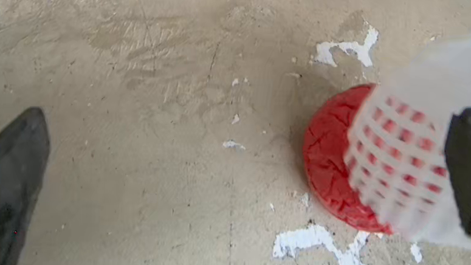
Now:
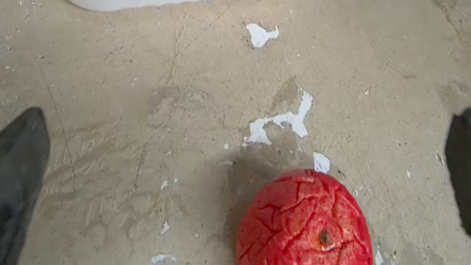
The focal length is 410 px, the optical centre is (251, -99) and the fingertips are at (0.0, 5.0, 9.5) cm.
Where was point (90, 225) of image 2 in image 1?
[168, 102]
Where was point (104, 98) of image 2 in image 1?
out of view
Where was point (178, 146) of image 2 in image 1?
[249, 51]
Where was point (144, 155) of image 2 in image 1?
[218, 52]
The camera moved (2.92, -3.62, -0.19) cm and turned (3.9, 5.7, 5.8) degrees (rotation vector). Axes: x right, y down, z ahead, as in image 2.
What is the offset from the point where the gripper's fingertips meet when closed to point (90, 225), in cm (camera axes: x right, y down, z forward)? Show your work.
Match in image 1: (168, 102)
Lens distortion: small, but non-square pixels can throw off triangulation
Depth by eye ~ 21.8 cm
Right of the camera ~ -8.6 cm
Down from the camera ~ 16.2 cm
From the fingertips = (right, down, depth) - fingertips = (-8.6, 16.2, 21.8) - (0.0, 5.0, 9.5) = (-8.6, 11.2, 12.3) cm
If I closed now, would that point be between the fingertips? no
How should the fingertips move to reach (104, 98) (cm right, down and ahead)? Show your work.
Match in image 1: out of view, so can't triangulate
Depth by eye ~ 26.4 cm
Right of the camera ~ -9.4 cm
Down from the camera ~ 11.9 cm
From the fingertips = (right, down, depth) - fingertips = (-9.4, 11.9, 26.4) - (0.0, 5.0, 9.5) = (-9.4, 6.9, 16.9) cm
If I closed now, would that point be between the fingertips? no
